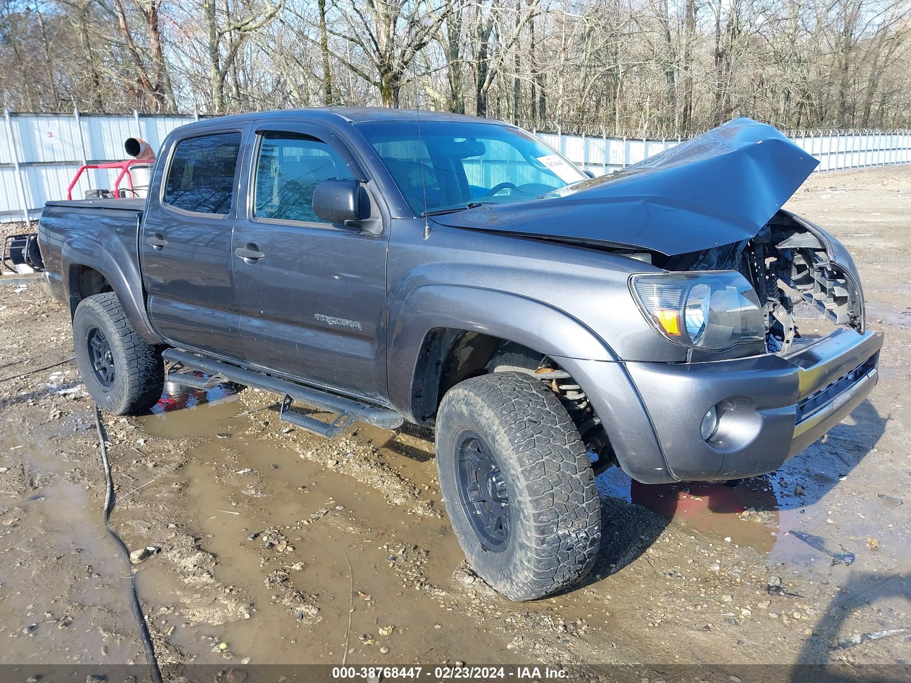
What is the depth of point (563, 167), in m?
3.912
